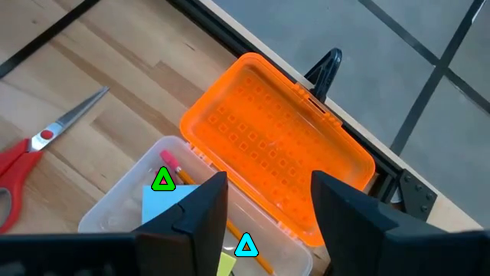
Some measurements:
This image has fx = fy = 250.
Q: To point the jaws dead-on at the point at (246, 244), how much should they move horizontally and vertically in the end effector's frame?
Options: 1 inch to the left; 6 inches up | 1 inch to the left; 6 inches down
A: 1 inch to the left; 6 inches down
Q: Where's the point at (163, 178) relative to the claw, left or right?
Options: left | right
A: left
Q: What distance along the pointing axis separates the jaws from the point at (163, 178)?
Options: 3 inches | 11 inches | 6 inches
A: 6 inches
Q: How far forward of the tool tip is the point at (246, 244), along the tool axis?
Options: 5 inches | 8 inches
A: 5 inches
